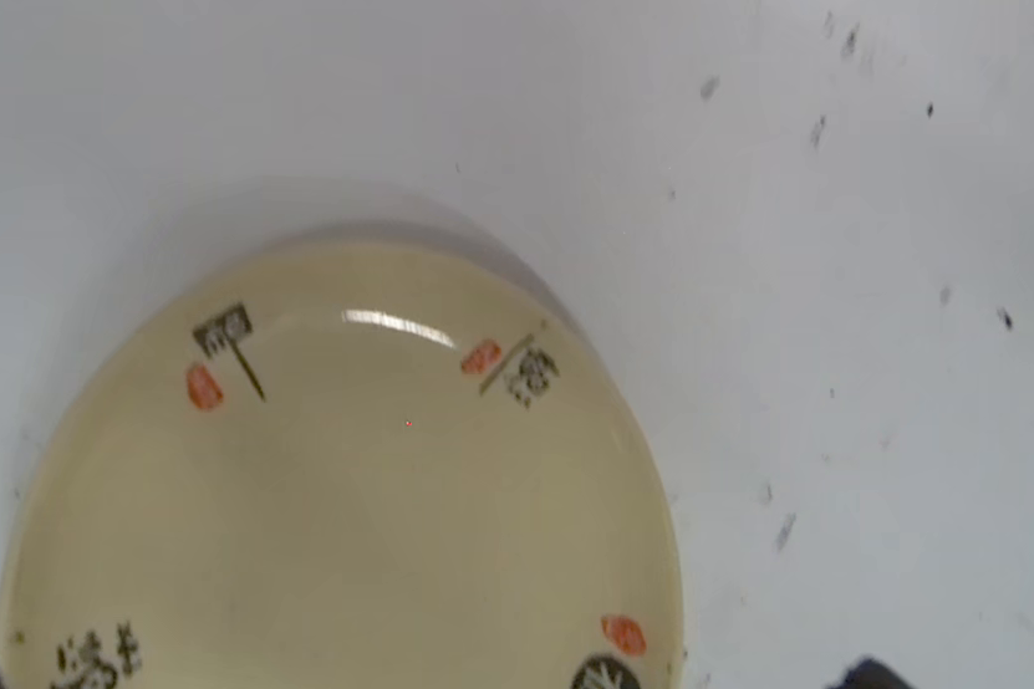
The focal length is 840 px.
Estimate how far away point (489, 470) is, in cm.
21.6
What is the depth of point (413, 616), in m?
0.204
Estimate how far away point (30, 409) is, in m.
0.192
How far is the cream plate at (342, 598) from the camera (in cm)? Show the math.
Real size ≈ 15.1 cm
Opposite edges: (1, 616), (680, 616)
Size in pixels = 680 - 1 = 679 px
Distance = focal length · real size / size in pixels = 840 · 15.1 / 679 = 18.7 cm
